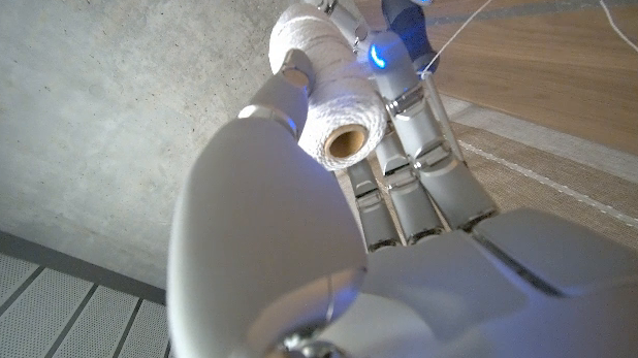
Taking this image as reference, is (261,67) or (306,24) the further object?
(261,67)

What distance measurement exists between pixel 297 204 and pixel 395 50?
3.67 inches

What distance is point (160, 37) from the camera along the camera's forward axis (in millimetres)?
766

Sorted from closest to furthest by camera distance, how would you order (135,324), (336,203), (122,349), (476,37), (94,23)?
(336,203)
(476,37)
(94,23)
(122,349)
(135,324)

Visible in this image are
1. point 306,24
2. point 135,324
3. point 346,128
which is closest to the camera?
point 346,128

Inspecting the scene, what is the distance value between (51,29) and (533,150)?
131.7cm

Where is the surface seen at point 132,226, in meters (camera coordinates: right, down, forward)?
(-0.834, 0.197, 1.001)

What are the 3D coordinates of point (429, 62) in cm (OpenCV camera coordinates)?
(10.1, -9.8, 21.6)

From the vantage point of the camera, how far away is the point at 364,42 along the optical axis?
0.248 meters

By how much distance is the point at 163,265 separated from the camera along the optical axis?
1113mm

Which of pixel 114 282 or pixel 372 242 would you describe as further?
pixel 114 282

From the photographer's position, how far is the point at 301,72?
0.113 m

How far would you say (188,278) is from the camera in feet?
0.140

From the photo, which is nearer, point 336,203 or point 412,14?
point 336,203

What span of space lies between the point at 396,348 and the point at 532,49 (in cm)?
53.4

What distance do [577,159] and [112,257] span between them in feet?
5.285

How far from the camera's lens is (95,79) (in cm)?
77.1

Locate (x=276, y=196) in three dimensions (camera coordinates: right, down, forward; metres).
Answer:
(-0.010, 0.004, 0.055)

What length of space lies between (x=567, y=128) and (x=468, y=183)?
54.2 centimetres

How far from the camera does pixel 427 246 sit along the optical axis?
6.2cm

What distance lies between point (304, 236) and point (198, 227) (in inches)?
0.89

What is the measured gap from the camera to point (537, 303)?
0.162ft

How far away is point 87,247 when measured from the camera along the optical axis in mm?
995
